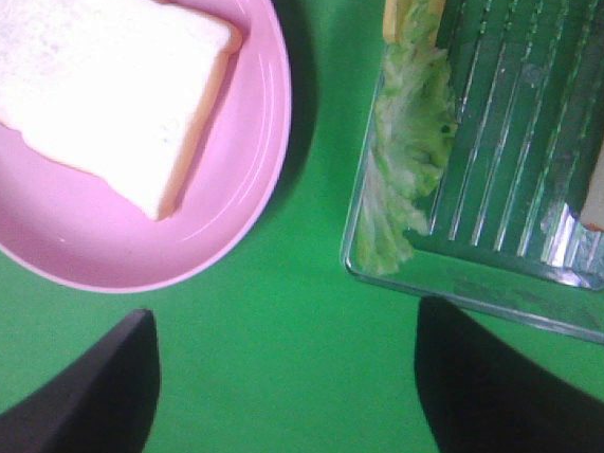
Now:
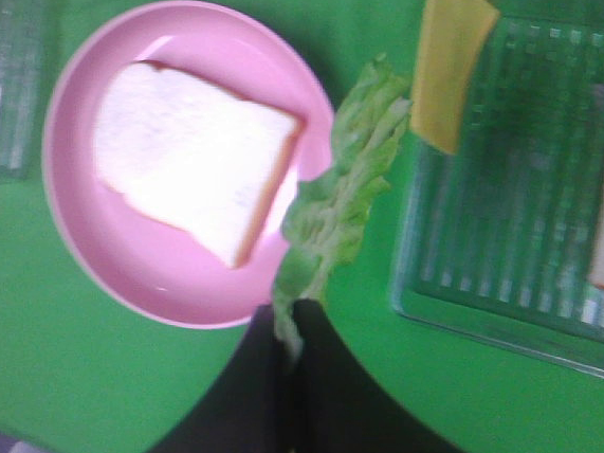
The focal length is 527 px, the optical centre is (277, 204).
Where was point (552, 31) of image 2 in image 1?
out of view
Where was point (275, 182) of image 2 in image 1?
[209, 111]
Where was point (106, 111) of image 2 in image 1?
out of view
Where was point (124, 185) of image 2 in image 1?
[21, 119]
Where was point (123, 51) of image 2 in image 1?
out of view
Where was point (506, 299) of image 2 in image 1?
[481, 242]
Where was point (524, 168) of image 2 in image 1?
[509, 86]
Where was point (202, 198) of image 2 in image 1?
[120, 133]
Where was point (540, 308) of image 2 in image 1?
[519, 253]
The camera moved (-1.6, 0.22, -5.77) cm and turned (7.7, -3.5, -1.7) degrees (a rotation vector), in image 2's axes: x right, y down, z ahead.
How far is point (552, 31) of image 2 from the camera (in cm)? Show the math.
In image 1: out of view, so can't triangulate
Depth by eye ≈ 30.8 cm
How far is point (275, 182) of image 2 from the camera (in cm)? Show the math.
In image 1: (209, 111)
Lens distortion: small
Without the rotation = (209, 111) rotated by (-7.7, 3.5, 1.7) degrees = (244, 182)
Disparity in x = 244 − 275 = -31 px
Pixels from centre = 244 − 277 = -33 px
Depth = (focal length × move right − pixels from centre × move ahead) ÷ disparity = (527 × (-1.6) − (-33) × (-5.77)) ÷ (-31) = (-843.2 − 190.41) ÷ (-31) = -1033.61 ÷ (-31) = 33.3 cm
